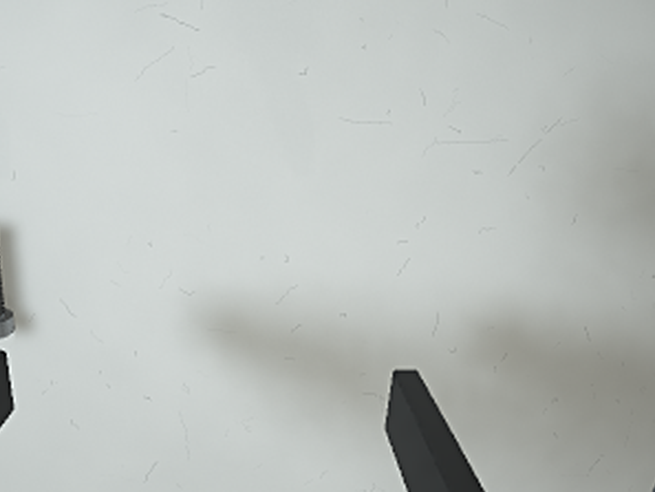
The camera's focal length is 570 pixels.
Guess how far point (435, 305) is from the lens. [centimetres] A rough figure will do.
16 cm
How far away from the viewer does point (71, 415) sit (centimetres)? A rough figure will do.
16 cm
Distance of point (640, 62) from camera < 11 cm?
No
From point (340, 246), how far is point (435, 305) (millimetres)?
34 mm
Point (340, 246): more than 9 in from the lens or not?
No
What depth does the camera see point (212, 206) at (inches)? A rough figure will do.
6 in
